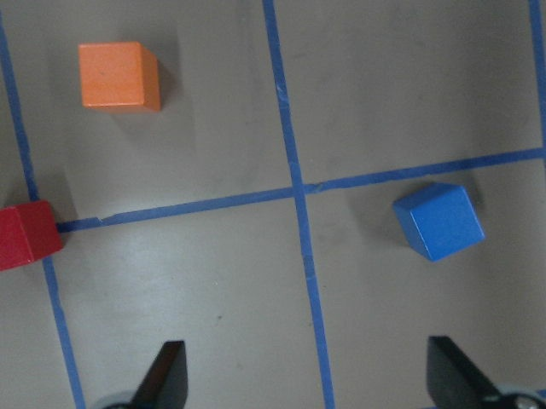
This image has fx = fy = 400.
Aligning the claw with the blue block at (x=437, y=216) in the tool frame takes 12 centimeters to the right and 3 centimeters up.
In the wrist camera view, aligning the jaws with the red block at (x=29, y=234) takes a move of 22 centimeters to the left and 1 centimeter up.
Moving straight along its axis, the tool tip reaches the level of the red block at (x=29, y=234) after 17 centimeters.
